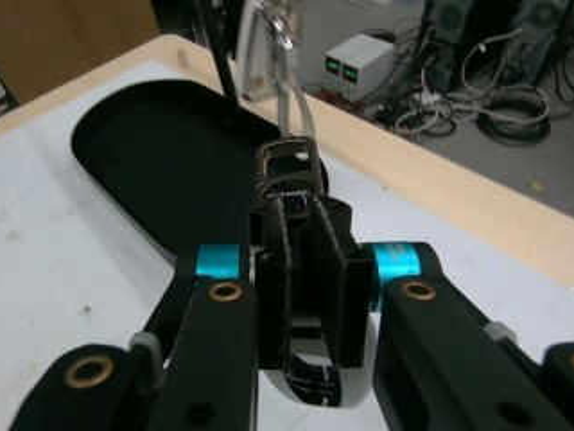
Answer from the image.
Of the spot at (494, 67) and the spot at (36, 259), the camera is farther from the spot at (494, 67).
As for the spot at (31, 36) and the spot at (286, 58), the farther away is the spot at (31, 36).
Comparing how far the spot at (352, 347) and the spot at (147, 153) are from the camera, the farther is the spot at (147, 153).
